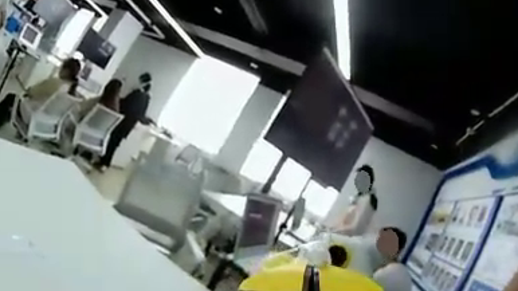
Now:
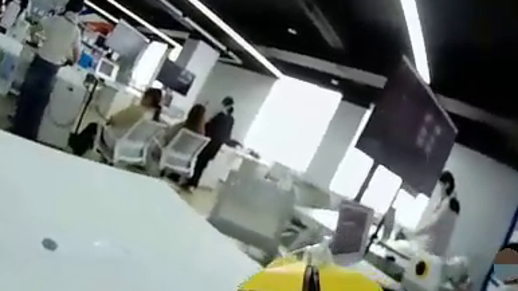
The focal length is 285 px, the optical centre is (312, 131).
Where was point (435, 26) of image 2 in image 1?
[363, 19]
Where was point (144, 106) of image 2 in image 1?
[61, 78]
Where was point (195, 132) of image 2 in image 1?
[109, 108]
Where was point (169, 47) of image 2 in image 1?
[96, 16]
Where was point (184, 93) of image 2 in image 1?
[103, 66]
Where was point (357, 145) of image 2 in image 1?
[270, 130]
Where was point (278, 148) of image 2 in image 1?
[191, 128]
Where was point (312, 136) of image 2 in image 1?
[226, 118]
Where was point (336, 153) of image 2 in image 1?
[248, 137]
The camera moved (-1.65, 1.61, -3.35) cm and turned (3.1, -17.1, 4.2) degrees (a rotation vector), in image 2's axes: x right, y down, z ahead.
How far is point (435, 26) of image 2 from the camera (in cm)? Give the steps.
Match in image 1: (363, 19)
Lens distortion: too large to triangulate
Depth by eye ≈ 252.6 cm
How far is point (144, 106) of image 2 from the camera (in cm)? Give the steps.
Match in image 1: (61, 78)
Lens distortion: too large to triangulate
Depth by eye ≈ 228.1 cm
